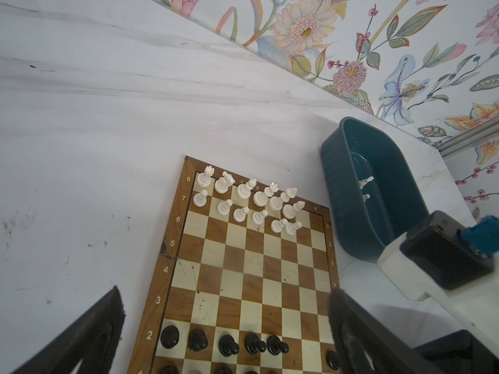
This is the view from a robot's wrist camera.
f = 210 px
Retreating from the black pawn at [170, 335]: gripper down or up in the image? -> Up
Horizontally speaking, would a leftward step take the gripper away from the board at [240, 279]? True or false? -> True
In the camera image, which side of the hand is the black pawn on: right or left? -> Left
